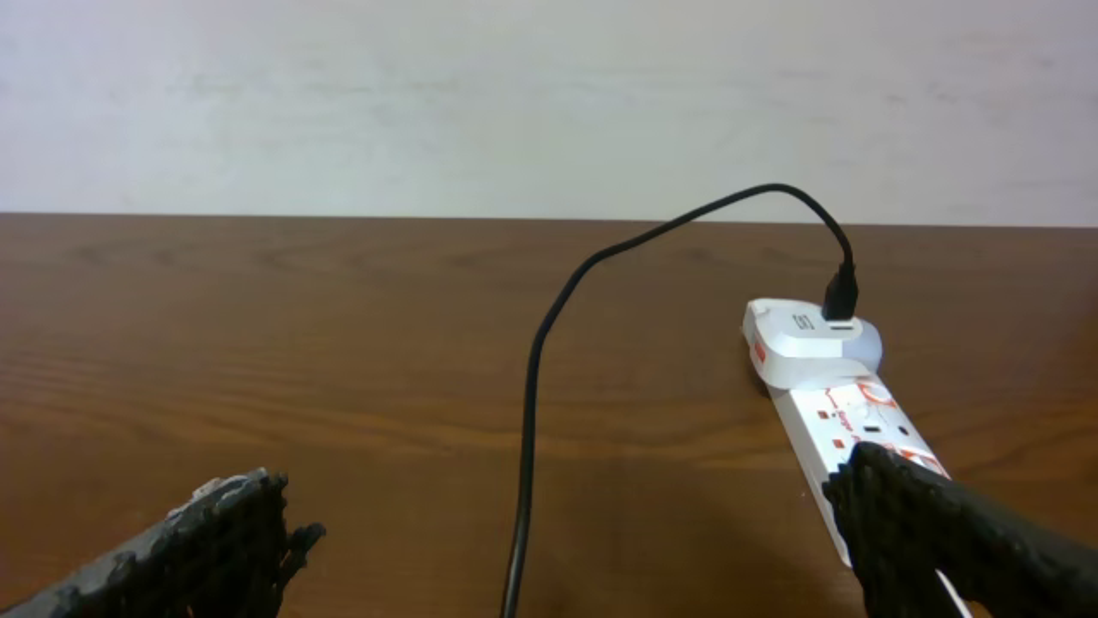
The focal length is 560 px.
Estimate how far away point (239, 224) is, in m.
0.632
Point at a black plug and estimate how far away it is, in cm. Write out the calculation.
Position in the image: (841, 297)
Edges: (836, 320), (847, 263)
Size in pixels = √((847 − 836)² + (320 − 263)²) = 58 px
True size ≈ 3.5 cm
Depth = focal length × true size / size in pixels = 560 × 3.5 / 58 = 33.8 cm
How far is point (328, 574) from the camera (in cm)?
26.3
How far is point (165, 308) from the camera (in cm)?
47.7
